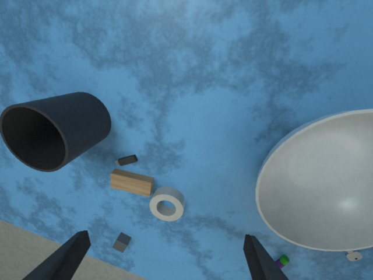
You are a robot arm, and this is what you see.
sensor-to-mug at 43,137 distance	22.8 cm
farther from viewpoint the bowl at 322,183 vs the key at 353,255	the key
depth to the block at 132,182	27.6 cm
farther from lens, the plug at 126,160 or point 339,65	the plug at 126,160
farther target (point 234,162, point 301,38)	point 234,162
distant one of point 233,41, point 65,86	point 65,86
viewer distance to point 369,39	17.8 cm
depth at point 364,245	20.9 cm
